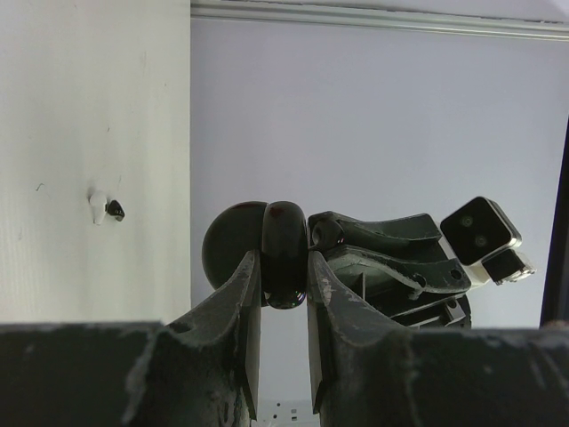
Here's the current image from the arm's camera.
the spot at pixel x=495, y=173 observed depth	34 in
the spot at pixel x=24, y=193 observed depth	9 in
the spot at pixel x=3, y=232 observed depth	8 in
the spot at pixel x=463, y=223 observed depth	10 in
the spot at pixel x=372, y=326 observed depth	3 in
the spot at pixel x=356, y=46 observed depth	31 in
